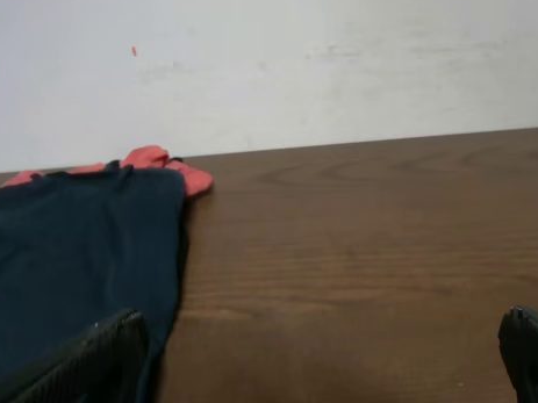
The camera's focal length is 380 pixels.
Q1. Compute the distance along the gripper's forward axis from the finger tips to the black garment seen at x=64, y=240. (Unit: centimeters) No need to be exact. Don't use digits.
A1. Twenty-four centimetres.

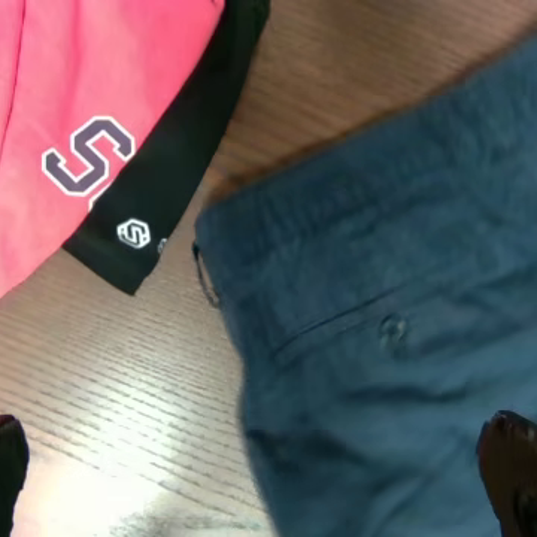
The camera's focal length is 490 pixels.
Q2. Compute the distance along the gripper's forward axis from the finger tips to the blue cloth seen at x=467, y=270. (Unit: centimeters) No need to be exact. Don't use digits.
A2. Twenty centimetres.

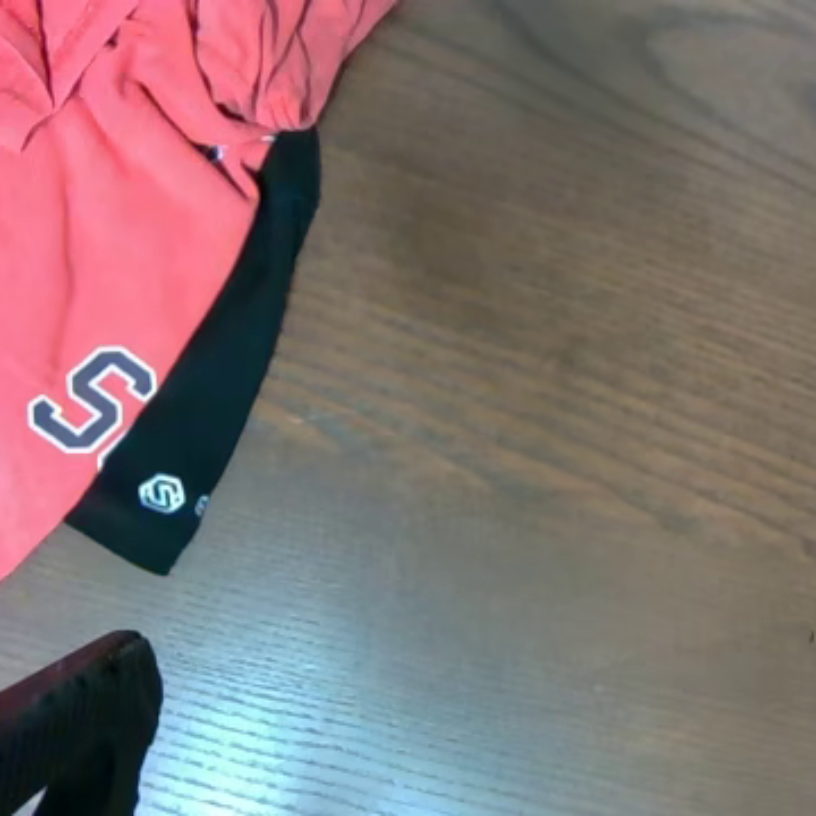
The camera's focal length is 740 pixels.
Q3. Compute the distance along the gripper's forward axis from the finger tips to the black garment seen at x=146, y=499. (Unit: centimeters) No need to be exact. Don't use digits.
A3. Twenty centimetres.

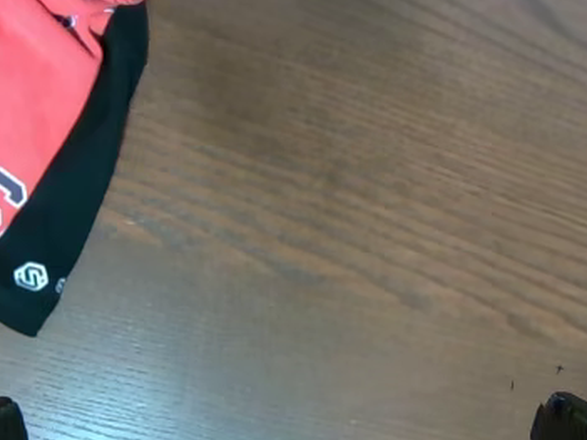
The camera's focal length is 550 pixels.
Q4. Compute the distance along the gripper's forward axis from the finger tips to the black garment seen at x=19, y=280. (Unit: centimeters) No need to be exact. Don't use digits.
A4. Twenty-one centimetres.

